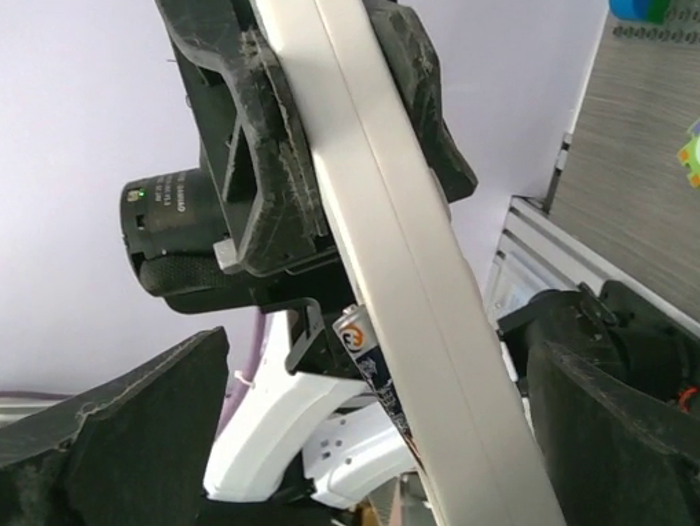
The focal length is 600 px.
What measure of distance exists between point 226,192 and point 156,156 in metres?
0.48

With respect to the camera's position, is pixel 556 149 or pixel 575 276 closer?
pixel 575 276

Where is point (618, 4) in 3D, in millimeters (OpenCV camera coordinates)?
(228, -219, 496)

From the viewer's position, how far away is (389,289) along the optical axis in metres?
0.10

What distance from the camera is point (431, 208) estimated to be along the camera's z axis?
0.343ft

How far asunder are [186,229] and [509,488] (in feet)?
0.66

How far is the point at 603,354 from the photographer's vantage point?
0.40m

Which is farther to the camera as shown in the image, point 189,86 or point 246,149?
point 189,86

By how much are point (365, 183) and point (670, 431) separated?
6.3 centimetres

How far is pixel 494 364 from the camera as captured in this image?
9.8cm

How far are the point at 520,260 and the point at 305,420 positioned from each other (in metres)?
0.40

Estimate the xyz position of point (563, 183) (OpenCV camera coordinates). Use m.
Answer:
(0.231, -0.085, 0.634)

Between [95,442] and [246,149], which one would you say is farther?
[246,149]

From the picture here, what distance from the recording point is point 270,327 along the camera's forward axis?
37.8cm

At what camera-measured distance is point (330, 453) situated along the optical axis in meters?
0.47

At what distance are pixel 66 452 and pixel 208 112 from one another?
12.6 cm

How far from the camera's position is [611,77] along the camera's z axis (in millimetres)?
567

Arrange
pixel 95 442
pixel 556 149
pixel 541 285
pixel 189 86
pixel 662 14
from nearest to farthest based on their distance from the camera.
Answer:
pixel 95 442 < pixel 189 86 < pixel 662 14 < pixel 541 285 < pixel 556 149

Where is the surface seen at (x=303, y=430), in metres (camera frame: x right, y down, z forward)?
(-0.031, 0.114, 0.402)

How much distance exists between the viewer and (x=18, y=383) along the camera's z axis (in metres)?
0.69

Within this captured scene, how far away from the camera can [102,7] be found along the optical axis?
0.55 metres

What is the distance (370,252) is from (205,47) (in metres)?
0.08

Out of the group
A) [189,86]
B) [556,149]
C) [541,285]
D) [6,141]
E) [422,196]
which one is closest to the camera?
[422,196]
